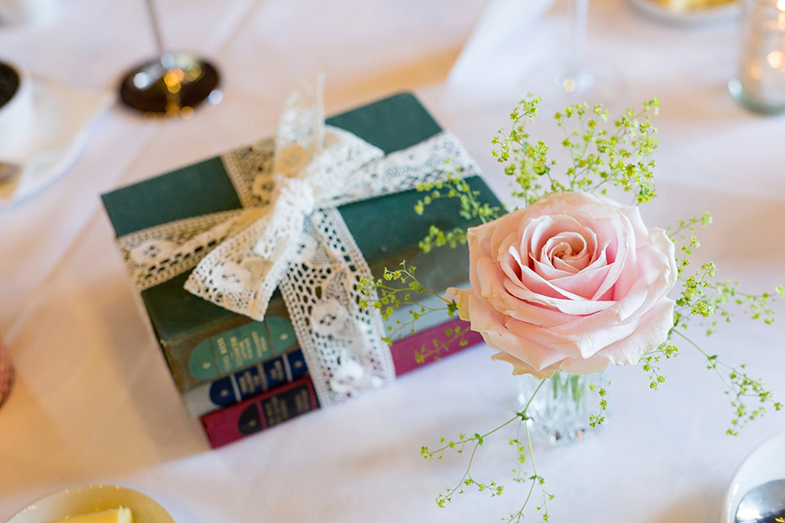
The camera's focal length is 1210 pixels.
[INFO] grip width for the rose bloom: 9.5 cm.
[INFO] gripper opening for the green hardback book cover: 10.5 cm.
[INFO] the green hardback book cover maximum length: 18.8 cm.
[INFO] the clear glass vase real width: 4.0 cm.
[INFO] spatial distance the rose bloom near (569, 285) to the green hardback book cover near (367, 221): 16.8 cm.
